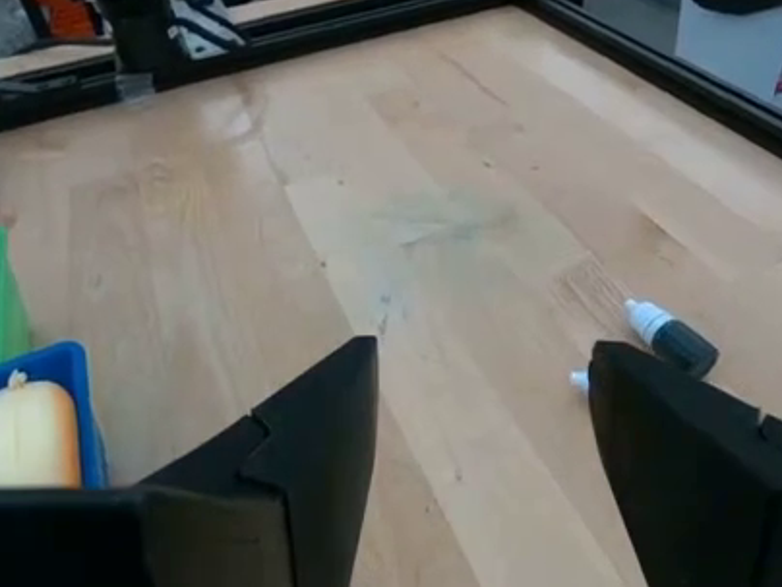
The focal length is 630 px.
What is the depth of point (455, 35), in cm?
59.7
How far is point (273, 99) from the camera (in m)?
0.527
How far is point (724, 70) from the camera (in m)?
1.589
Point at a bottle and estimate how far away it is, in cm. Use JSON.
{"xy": [678, 345], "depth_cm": 28.1}
